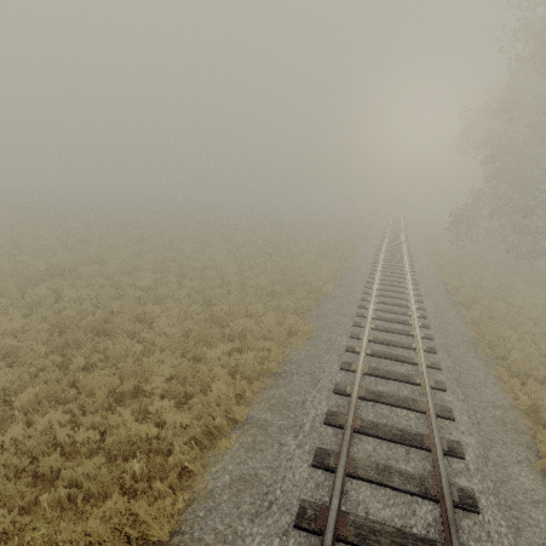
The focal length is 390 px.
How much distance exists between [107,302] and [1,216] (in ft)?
84.3

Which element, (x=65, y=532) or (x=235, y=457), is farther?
(x=235, y=457)

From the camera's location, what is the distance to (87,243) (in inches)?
921

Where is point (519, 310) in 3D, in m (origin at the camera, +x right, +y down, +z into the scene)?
(11.08, 1.70, 17.56)

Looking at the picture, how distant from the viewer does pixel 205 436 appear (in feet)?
24.2

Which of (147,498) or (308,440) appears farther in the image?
(308,440)

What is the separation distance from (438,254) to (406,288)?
15463 millimetres

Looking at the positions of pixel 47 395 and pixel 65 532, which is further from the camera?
pixel 47 395

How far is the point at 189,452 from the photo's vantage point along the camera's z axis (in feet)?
23.2

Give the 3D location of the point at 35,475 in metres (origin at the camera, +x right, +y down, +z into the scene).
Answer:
(-4.01, 3.42, 6.41)

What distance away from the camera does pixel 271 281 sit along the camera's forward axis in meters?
18.2

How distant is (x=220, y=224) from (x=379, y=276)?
72.5ft

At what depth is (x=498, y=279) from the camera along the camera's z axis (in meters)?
24.8

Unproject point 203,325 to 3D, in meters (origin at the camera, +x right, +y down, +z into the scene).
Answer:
(-2.32, 1.76, 12.92)

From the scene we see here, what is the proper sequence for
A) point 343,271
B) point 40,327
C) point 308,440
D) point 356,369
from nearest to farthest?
point 308,440 < point 356,369 < point 40,327 < point 343,271

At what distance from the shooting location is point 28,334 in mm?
10919

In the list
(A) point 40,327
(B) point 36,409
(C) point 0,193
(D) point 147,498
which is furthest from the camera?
(C) point 0,193

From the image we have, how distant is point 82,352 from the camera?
9926 millimetres

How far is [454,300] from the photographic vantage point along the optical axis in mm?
18381

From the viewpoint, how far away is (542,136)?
23.1 meters

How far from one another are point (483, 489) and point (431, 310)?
9.96 metres

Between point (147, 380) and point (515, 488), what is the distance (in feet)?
25.0

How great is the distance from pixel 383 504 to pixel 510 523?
1.85 meters
